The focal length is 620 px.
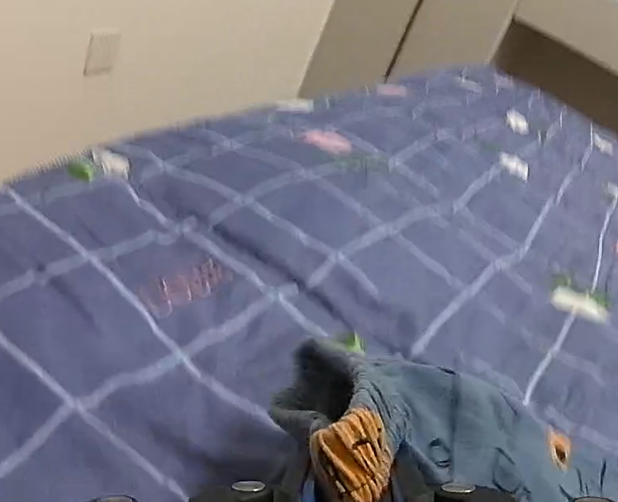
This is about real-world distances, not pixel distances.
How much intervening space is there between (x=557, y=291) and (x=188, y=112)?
1353 millimetres

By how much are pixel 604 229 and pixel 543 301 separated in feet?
0.87

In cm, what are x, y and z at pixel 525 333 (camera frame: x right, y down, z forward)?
(13.7, 5.1, 37.4)

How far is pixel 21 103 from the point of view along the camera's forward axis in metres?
1.13

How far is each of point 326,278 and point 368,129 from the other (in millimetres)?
286

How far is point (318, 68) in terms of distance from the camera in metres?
2.04

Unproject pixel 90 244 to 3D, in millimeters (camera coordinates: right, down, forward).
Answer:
(-109, -5, 296)

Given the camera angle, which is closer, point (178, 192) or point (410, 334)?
point (410, 334)

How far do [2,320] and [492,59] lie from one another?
5.931 feet

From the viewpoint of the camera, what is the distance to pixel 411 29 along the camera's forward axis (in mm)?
1852

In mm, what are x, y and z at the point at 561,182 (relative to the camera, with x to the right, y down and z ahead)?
(303, -89, 704)

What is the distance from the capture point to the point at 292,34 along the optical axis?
1853 millimetres

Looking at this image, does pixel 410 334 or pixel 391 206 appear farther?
pixel 391 206

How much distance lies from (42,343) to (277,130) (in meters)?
0.33

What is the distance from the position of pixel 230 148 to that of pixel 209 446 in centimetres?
27.5

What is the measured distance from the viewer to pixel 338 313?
0.32 metres

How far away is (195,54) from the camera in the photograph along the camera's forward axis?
1518 mm

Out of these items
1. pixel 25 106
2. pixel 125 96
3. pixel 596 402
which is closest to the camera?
pixel 596 402

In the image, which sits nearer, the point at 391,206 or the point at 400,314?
the point at 400,314

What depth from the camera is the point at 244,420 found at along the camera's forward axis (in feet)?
0.78

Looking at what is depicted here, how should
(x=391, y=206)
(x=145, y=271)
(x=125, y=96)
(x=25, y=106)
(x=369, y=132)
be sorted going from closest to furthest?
(x=145, y=271)
(x=391, y=206)
(x=369, y=132)
(x=25, y=106)
(x=125, y=96)

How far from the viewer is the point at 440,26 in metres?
1.81

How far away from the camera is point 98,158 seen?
15.54 inches
